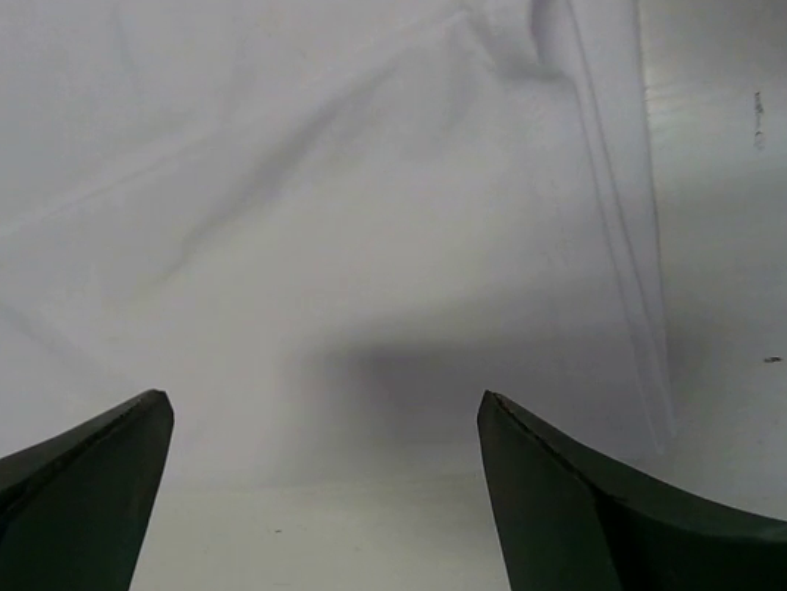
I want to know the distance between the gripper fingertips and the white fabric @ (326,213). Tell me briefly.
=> Distance is 8.3 centimeters.
